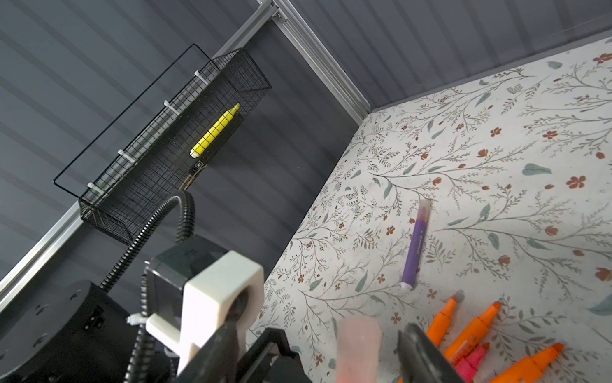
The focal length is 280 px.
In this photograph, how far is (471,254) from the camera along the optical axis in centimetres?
32.2

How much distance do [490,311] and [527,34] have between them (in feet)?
1.44

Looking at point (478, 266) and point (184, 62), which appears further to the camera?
point (184, 62)

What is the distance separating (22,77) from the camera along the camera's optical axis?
19.43 inches

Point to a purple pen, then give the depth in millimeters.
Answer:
(414, 252), 371 millimeters

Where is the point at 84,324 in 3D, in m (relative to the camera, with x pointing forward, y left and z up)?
(0.158, 0.119, -0.067)

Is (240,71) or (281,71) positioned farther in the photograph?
(281,71)

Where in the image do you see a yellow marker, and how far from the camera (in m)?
(212,135), 0.496 m

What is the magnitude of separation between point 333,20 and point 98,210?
24.82 inches

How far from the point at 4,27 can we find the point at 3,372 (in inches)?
23.67

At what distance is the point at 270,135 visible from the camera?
71.3 cm

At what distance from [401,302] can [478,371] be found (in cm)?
11.1

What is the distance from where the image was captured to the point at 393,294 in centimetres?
37.4

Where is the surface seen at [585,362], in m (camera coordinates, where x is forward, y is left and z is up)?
(0.207, -0.218, -0.124)

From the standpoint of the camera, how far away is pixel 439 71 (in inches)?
23.29

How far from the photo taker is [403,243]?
16.24 inches

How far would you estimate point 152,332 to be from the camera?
0.13 m

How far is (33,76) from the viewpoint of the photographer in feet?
1.64

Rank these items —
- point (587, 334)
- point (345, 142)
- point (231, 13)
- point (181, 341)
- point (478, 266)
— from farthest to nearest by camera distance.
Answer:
1. point (345, 142)
2. point (231, 13)
3. point (478, 266)
4. point (587, 334)
5. point (181, 341)
